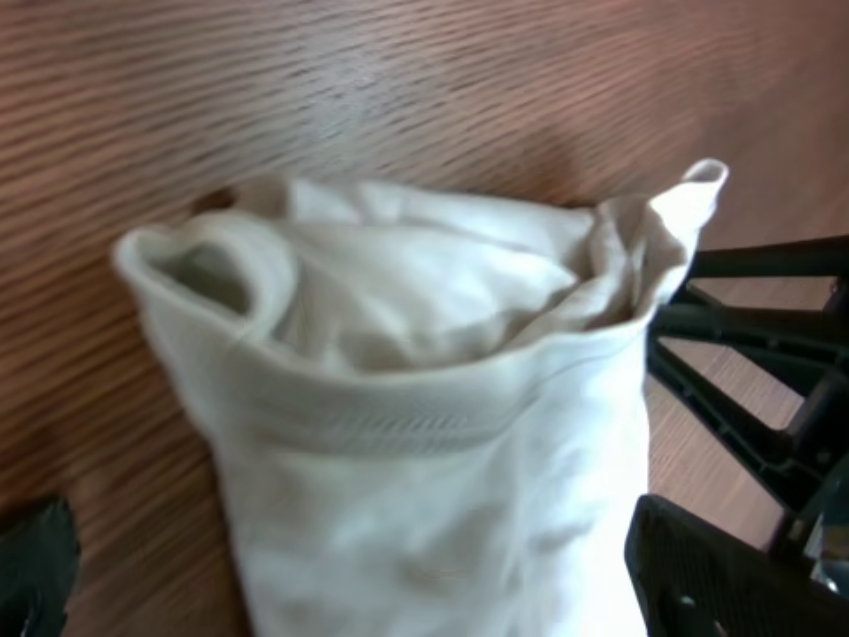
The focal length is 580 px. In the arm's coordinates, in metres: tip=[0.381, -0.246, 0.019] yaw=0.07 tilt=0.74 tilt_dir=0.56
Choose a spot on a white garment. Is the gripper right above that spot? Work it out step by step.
White garment: pixel (395, 326)
Spot straight below the gripper: (260, 467)
Offset right in the image ≈ 0.030 m
Offset up in the image ≈ 0.028 m
Image right, in the arm's axes = (cos(yaw), sin(yaw)) = (cos(0.07), sin(0.07)) = (0.998, 0.070)
Image up, in the arm's axes = (-sin(yaw), cos(yaw)) = (-0.070, 0.998)
Move = offset right × image right + offset up × image up = 0.030 × (0.998, 0.070) + 0.028 × (-0.070, 0.998) = (0.028, 0.030) m
Target = tip + move = (0.381, -0.246) + (0.028, 0.030) = (0.409, -0.216) m
Length of the move = √(0.028² + 0.030²) = 0.041 m
Lined up (within 0.02 m)? 0.041 ≥ 0.02, so no
